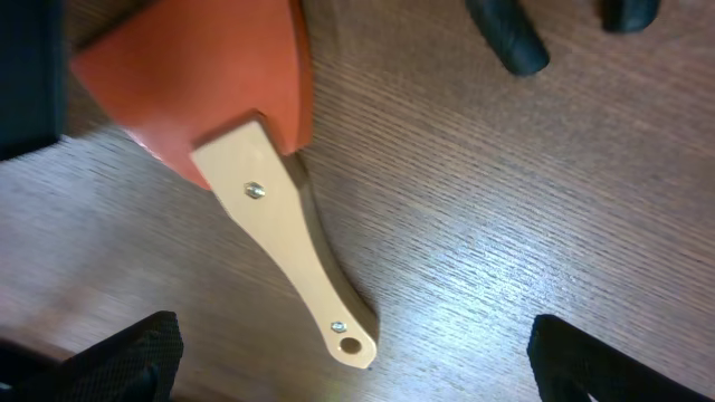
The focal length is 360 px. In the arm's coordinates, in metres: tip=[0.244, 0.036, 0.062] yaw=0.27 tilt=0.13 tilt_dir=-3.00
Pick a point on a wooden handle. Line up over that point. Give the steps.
Wooden handle: at (257, 180)
Going straight down, the gripper lands at: (377, 211)
Gap right in the picture ≈ -0.047 m
Gap up in the picture ≈ 0.019 m
Picture right, in the arm's axes = (cos(yaw), sin(yaw)) = (cos(0.27), sin(0.27)) = (0.964, 0.267)
Picture up, in the arm's axes = (-sin(yaw), cos(yaw)) = (-0.267, 0.964)
Move = gap right × picture right + gap up × picture up = -0.047 × (0.964, 0.267) + 0.019 × (-0.267, 0.964) = (-0.050, 0.006) m
Goal = tip + move = (0.244, 0.036) + (-0.050, 0.006) = (0.194, 0.042) m
Distance to move = √((-0.050)² + 0.006²) = 0.050 m
Lined up before the move (within 0.02 m)? 0.050 ≥ 0.02, so no
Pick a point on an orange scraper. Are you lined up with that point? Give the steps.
Orange scraper: at (194, 74)
Going straight down, the gripper lands at: (377, 211)
Gap right in the picture ≈ -0.070 m
Gap up in the picture ≈ 0.059 m
Picture right, in the arm's axes = (cos(yaw), sin(yaw)) = (cos(0.27), sin(0.27)) = (0.964, 0.267)
Picture up, in the arm's axes = (-sin(yaw), cos(yaw)) = (-0.267, 0.964)
Move = gap right × picture right + gap up × picture up = -0.070 × (0.964, 0.267) + 0.059 × (-0.267, 0.964) = (-0.083, 0.038) m
Goal = tip + move = (0.244, 0.036) + (-0.083, 0.038) = (0.161, 0.074) m
Distance to move = √((-0.083)² + 0.038²) = 0.091 m
Lined up (within 0.02 m)? 0.091 ≥ 0.02, so no
